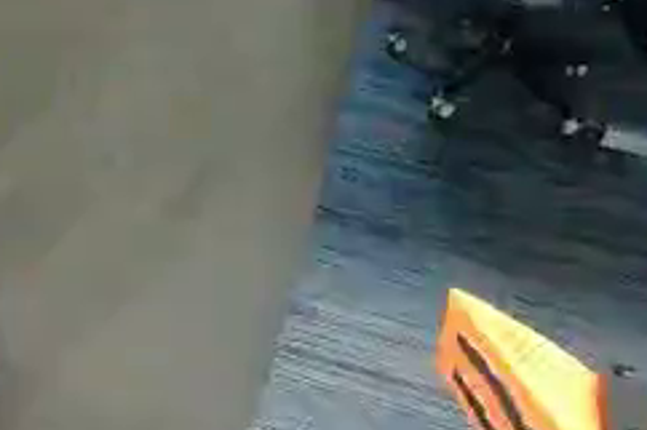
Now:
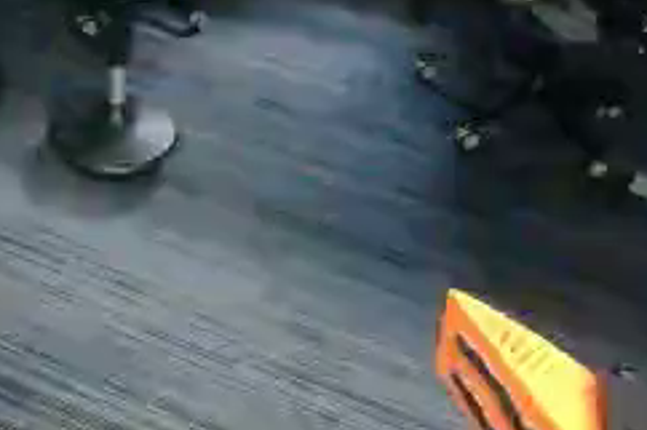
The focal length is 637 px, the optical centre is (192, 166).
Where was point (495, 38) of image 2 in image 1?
[461, 7]
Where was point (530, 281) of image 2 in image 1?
[512, 241]
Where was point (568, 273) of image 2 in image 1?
[547, 230]
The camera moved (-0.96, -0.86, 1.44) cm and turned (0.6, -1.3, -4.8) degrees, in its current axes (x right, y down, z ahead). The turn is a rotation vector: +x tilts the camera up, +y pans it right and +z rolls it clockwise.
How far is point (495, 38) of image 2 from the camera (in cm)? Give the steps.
Match in image 1: (461, 7)
Lens distortion: small
Corrected for the turn = (461, 7) rotated by (-0.6, 1.3, 4.8) degrees = (490, 36)
Disparity in x = 490 − 495 = -5 px, too small to triangulate
Depth ≈ 232.6 cm
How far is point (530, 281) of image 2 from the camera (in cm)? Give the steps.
Match in image 1: (512, 241)
Lens distortion: small
Corrected for the turn = (512, 241) rotated by (-0.6, 1.3, 4.8) degrees = (523, 276)
Disparity in x = 523 − 530 = -7 px, too small to triangulate
Depth ≈ 142.3 cm
